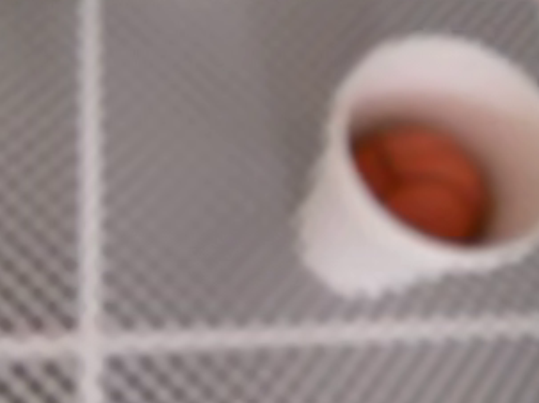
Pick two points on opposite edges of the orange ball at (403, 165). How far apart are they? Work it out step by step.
Real size ≈ 6.3 cm
Edges: (357, 138), (489, 214)
Size in the image = √((489 − 357)² + (214 − 138)²) = 152 px
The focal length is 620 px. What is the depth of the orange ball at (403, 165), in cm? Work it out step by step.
Distance = focal length × real size / size in the image = 620 × 6.3 / 152 = 25.7 cm
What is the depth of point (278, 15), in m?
0.332
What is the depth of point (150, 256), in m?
0.282
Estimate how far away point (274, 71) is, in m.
0.322
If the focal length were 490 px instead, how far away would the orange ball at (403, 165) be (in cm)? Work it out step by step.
Distance = focal length × real size / size in the image = 490 × 6.3 / 152 = 20.3 cm
